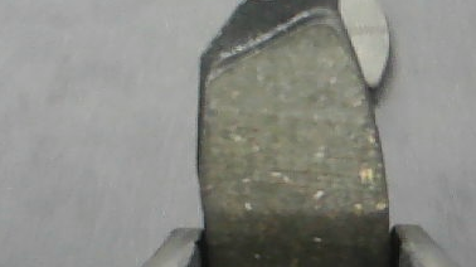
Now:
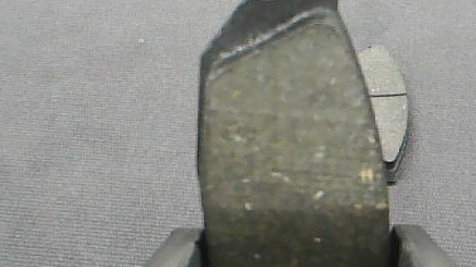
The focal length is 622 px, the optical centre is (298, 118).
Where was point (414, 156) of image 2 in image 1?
[394, 80]
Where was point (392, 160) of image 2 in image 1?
[375, 85]
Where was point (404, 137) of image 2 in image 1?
[385, 65]
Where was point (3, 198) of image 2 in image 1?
[25, 124]
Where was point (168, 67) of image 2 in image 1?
[170, 12]
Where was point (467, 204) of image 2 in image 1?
[442, 120]
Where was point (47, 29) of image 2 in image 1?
out of view
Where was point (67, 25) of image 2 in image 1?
out of view
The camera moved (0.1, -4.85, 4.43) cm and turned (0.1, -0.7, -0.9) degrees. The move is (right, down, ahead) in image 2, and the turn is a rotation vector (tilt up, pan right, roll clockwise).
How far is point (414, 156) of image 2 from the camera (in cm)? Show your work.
In image 1: (394, 80)
Lens distortion: small
Corrected for the turn = (394, 80) rotated by (-0.1, 0.7, 0.9) degrees = (402, 83)
Disparity in y = 83 - 156 = -73 px
Pixels from centre = 83 - 118 = -35 px
Depth = (focal length × move down - pixels from centre × move ahead) / disparity = (622 × (-4.85) - (-35) × 4.43) / (-73) = (-3016.7 - (-155.05)) / (-73) = -2861.65 / (-73) = 39.2 cm
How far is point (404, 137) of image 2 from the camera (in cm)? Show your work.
In image 1: (385, 65)
Lens distortion: small
Corrected for the turn = (385, 65) rotated by (-0.1, 0.7, 0.9) degrees = (394, 67)
Disparity in y = 67 - 137 = -70 px
Pixels from centre = 67 - 118 = -51 px
Depth = (focal length × move down - pixels from centre × move ahead) / disparity = (622 × (-4.85) - (-51) × 4.43) / (-70) = (-3016.7 - (-225.93)) / (-70) = -2790.77 / (-70) = 39.9 cm
